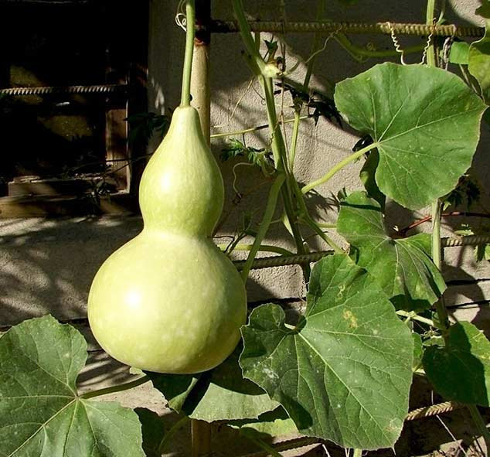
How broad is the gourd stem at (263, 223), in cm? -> About 1.1 centimetres, judging by the image.
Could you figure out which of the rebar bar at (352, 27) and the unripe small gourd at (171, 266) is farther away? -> The rebar bar, it's more distant.
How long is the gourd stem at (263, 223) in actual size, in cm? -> 13.5 centimetres.
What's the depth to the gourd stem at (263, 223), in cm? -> About 108.2 centimetres.
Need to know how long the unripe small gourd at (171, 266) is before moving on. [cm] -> About 27.3 centimetres, I think.
